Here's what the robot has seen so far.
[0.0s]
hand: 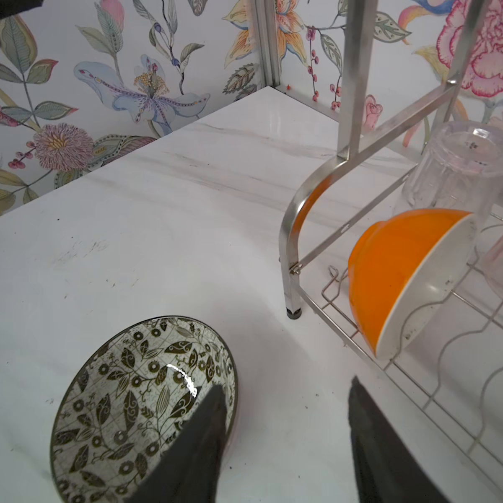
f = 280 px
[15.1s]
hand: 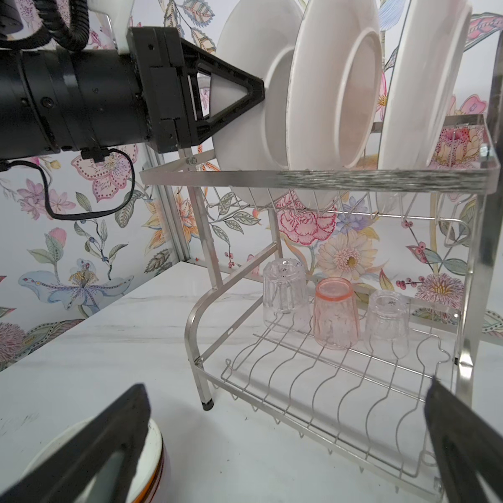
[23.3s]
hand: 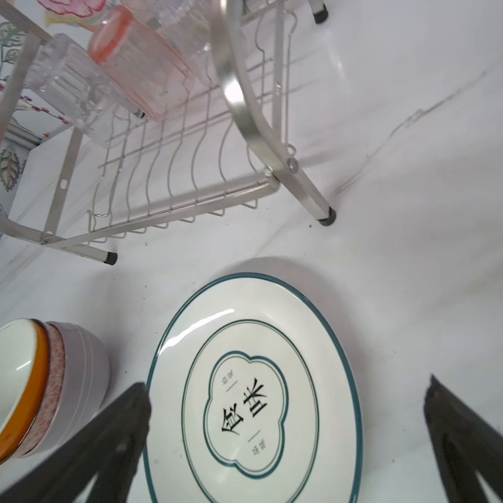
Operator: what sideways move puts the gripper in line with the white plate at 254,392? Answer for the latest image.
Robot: Approximately 0.023 m left.
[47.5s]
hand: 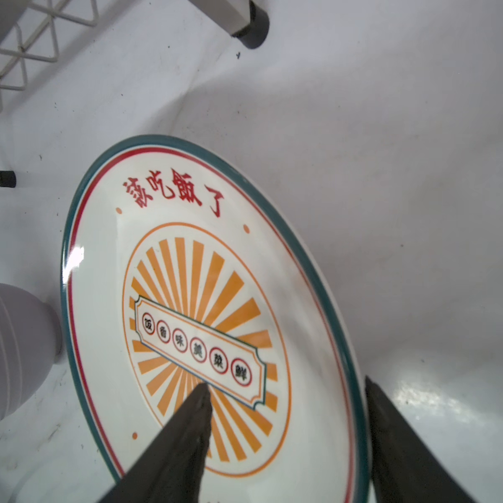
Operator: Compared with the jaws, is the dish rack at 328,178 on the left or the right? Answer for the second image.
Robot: Right, as far as I can tell.
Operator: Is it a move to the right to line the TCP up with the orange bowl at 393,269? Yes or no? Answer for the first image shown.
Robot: Yes.
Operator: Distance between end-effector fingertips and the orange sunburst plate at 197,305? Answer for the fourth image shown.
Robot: Something like 0.071 m.
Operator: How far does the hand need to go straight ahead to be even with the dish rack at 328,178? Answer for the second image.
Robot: 0.112 m or so.
